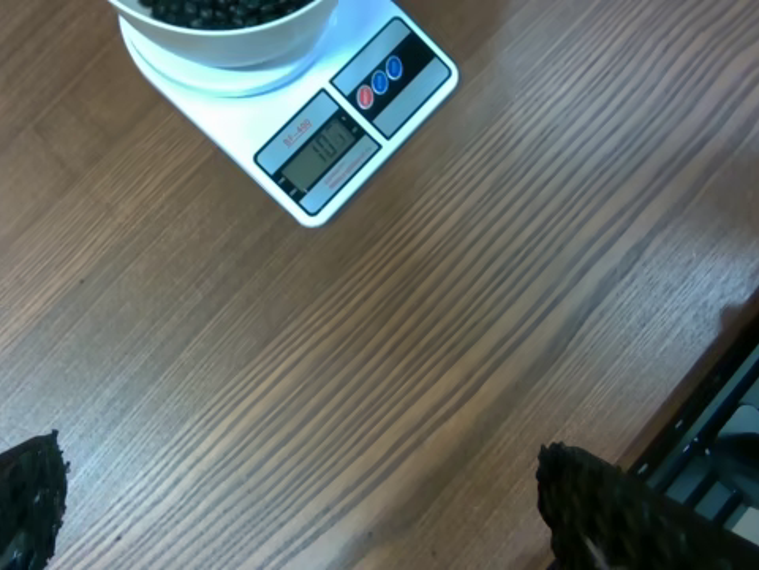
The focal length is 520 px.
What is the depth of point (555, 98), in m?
0.364
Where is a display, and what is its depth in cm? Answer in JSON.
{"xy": [332, 141], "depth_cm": 33.3}
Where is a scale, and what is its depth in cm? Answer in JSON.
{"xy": [310, 116], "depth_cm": 33.1}
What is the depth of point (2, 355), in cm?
32.7
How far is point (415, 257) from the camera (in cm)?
34.7
